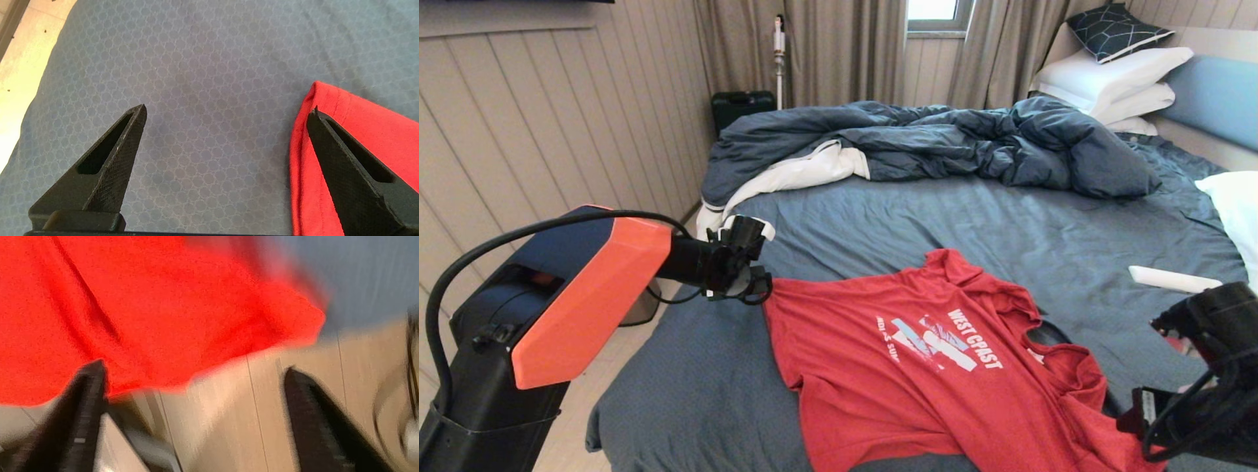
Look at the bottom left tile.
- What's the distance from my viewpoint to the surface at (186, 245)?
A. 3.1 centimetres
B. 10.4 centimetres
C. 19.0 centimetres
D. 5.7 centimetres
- C
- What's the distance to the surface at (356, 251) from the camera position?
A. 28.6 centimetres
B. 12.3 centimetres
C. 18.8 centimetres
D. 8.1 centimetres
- C
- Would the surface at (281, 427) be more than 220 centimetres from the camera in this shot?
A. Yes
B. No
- B
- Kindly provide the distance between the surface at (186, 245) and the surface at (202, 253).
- 0.8 centimetres
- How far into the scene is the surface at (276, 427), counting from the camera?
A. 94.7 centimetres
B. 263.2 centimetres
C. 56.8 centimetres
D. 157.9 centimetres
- A
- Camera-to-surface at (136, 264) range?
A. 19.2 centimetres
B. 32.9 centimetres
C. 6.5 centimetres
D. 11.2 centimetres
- A
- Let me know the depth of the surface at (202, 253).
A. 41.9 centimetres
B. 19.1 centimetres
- B
